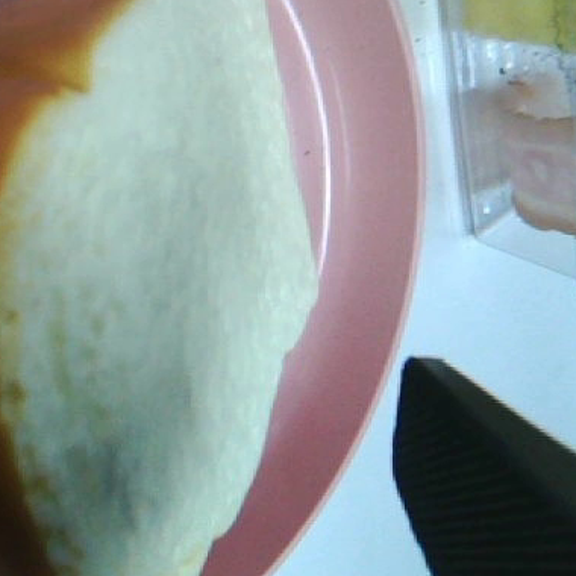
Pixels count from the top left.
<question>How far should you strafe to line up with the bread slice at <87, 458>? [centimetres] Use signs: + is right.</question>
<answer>-1.1</answer>
